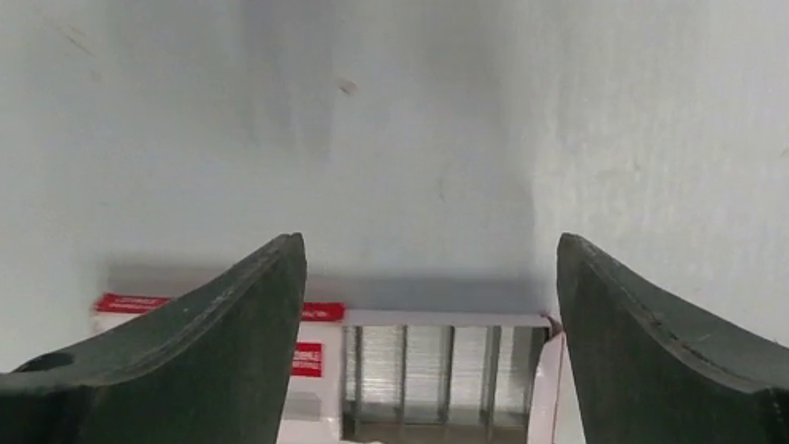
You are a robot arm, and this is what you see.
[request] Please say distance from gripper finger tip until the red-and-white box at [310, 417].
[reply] 61 millimetres
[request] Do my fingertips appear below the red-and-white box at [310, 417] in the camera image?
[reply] no
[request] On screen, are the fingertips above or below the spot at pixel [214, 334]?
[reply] above
